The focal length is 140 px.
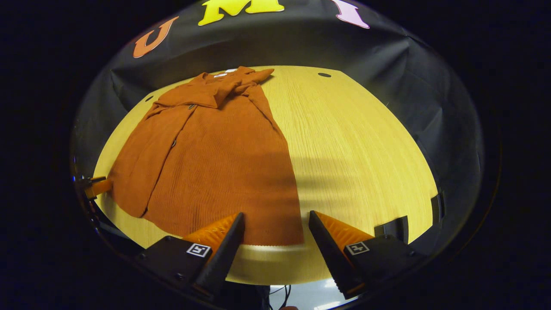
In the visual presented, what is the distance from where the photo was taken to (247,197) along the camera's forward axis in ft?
0.510

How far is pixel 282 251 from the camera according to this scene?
117 millimetres

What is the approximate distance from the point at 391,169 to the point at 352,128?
0.118 meters

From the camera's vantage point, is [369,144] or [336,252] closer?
[336,252]

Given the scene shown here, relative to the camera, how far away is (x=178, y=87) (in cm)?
38.3

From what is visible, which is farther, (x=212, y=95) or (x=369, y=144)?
(x=212, y=95)

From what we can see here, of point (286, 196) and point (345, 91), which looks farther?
point (345, 91)

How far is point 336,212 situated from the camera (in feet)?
0.470

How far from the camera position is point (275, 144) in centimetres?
20.5

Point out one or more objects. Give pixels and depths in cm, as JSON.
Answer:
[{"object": "garment", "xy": [206, 159], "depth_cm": 18.5}, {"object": "table", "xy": [357, 150], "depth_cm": 20.0}]

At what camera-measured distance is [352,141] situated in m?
0.213

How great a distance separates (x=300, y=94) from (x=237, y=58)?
432mm

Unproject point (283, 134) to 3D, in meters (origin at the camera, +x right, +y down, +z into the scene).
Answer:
(0.010, -0.046, 0.219)

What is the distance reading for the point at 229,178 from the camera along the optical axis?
0.170 m

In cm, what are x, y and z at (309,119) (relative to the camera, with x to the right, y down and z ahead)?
(6.3, -8.6, 24.7)

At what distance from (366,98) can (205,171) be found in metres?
0.478

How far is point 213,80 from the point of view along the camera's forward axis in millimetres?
390

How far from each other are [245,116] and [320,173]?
0.589 feet
